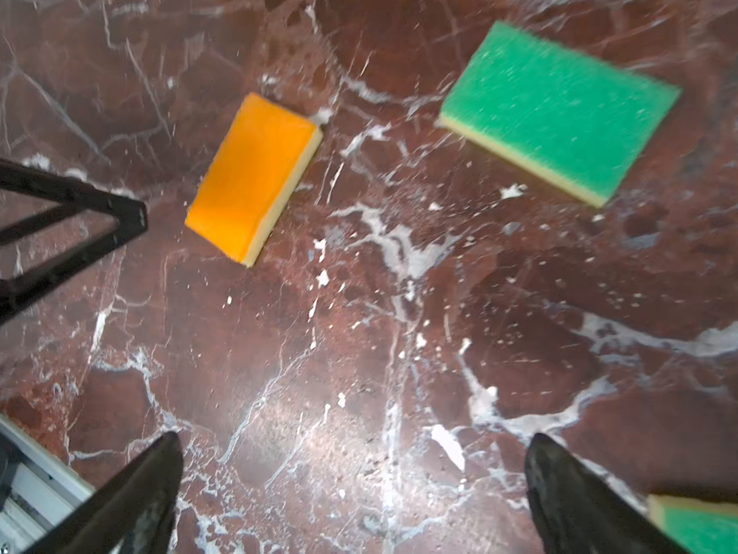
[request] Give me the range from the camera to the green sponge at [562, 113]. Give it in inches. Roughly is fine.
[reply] approx. 8 inches
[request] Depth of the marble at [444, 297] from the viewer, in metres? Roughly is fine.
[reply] approx. 0.23 metres
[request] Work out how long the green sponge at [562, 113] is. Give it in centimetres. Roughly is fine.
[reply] approx. 11 centimetres
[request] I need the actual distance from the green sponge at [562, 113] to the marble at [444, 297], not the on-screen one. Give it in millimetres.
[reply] approx. 127 millimetres
